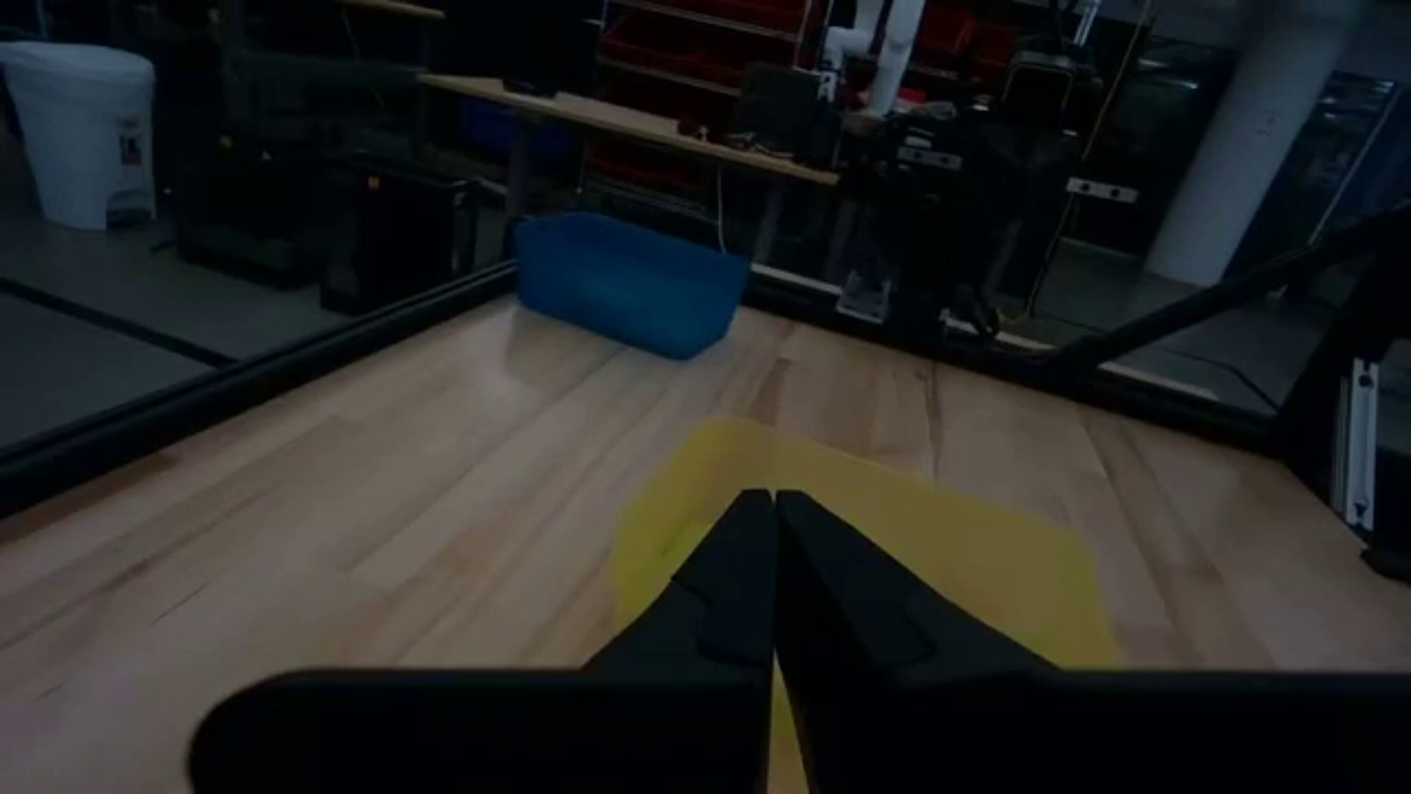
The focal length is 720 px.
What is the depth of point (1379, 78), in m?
4.311
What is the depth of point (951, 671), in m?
0.057
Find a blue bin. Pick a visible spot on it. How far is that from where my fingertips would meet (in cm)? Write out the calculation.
Where the fingertips would meet: pixel (776, 528), depth ~ 11.0 cm
Blue bin: pixel (614, 276), depth ~ 57.8 cm
Ahead = object depth - fingertip depth = 57.8 - 11.0 = 46.8 cm
Right of the fingertips ~ -8.8 cm
Down from the fingertips ~ -12.2 cm
Total distance = sqrt(ahead**2 + right**2 + down**2) = sqrt(46.8**2 + (-8.8)**2 + (-12.2)**2) = 49.2 cm
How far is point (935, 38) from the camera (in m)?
3.589
